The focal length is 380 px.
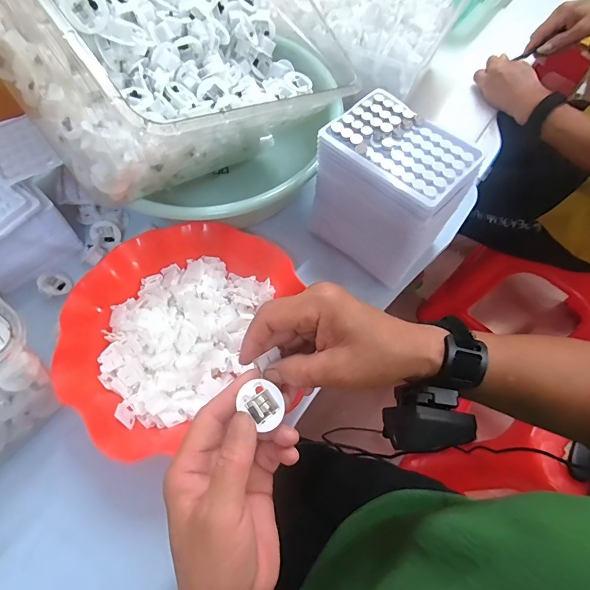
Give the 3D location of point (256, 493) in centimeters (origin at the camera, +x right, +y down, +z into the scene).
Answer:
(-2.6, 13.2, 25.5)

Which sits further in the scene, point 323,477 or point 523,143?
point 523,143

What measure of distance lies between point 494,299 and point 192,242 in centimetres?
119.6

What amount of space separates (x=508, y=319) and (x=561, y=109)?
34.70 inches

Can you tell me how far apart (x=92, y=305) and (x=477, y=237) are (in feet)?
2.411

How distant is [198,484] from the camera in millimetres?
225

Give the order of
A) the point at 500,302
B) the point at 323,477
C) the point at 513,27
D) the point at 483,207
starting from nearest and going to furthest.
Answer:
the point at 323,477 < the point at 483,207 < the point at 513,27 < the point at 500,302

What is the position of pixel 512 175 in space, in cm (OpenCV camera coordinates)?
(38.9, -21.5, 68.3)

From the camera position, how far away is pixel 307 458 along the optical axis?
1.672ft

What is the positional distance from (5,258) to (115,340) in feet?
0.526

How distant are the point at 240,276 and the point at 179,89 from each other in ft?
0.646

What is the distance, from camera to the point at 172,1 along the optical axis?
0.389 meters

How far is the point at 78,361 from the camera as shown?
1.128 ft

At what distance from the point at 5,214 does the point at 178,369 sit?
8.58 inches

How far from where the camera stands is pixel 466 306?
38.85 inches

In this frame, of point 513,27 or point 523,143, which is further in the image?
point 513,27

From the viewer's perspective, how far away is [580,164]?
1.913ft

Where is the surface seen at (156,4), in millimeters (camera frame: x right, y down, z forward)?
(-139, -293, 384)

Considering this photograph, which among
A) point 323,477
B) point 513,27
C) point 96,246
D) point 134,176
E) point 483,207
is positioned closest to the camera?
point 134,176

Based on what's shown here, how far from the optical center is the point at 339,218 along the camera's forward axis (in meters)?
0.417

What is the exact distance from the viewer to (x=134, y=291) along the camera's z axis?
1.288 ft

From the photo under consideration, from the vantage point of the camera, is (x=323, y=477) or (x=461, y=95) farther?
(x=461, y=95)

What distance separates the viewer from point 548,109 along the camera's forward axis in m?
0.583
